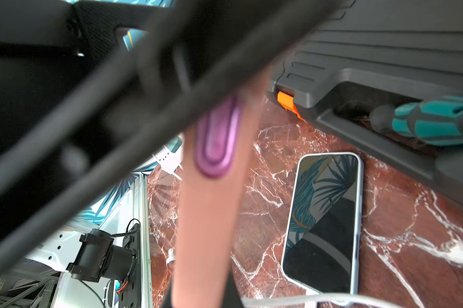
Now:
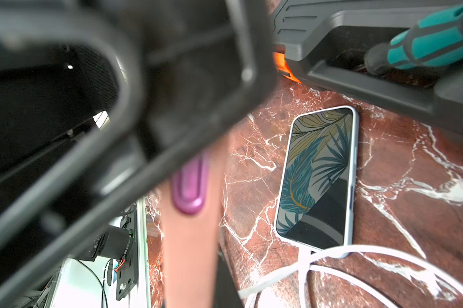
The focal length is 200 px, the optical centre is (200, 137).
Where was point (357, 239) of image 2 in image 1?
[362, 289]
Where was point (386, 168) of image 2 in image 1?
[390, 220]
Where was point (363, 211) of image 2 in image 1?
[368, 260]
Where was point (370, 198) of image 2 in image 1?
[374, 248]
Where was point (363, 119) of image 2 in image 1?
[368, 167]
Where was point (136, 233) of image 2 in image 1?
[140, 255]
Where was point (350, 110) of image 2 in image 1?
[355, 157]
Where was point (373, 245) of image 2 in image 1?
[378, 297]
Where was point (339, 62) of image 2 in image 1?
[345, 111]
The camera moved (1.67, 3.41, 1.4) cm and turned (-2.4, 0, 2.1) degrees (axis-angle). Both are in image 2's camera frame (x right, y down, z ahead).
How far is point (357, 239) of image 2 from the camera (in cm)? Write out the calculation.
Same point in image 1: (362, 289)
Lens distortion: small, but non-square pixels can throw off triangulation
Depth ≈ 18.0 cm
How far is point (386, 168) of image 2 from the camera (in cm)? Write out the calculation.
Same point in image 1: (390, 220)
Lens distortion: small, but non-square pixels can throw off triangulation
Depth ≈ 18.6 cm
